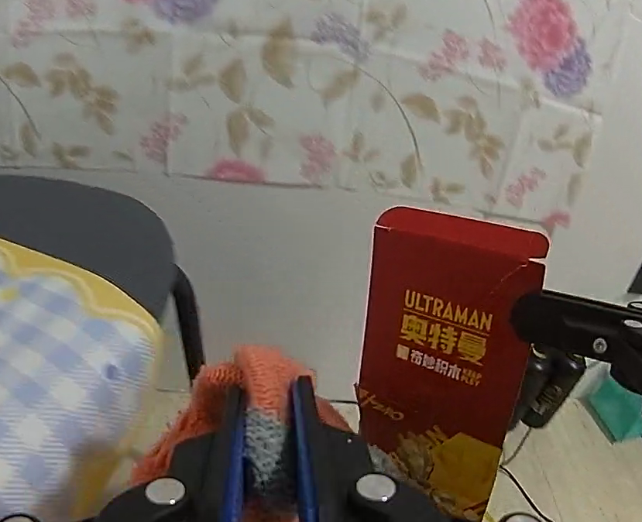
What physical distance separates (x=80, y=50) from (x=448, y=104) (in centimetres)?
45.6

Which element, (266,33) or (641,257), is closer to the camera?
(266,33)

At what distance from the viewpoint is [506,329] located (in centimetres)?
17.7

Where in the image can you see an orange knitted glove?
[155, 456]

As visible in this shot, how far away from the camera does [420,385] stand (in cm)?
20.8

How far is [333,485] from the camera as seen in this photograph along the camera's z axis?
0.251ft

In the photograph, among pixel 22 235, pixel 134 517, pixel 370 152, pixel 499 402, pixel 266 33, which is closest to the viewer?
pixel 134 517

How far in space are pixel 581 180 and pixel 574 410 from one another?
0.567m

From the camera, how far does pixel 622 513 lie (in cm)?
71.3

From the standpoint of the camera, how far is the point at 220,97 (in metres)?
0.534

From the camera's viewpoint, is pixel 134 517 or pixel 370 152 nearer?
pixel 134 517

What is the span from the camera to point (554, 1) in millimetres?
503

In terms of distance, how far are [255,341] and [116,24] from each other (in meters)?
0.507

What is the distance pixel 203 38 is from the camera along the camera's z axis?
0.493m

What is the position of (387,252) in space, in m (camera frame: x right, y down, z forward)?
(0.029, -0.004, 0.210)

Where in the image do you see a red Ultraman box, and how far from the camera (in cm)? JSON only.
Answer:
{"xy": [439, 348], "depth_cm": 19.8}

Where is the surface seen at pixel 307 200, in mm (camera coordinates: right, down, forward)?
(-17, -80, 623)

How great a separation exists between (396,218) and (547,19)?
503mm

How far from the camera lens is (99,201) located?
1.200 feet
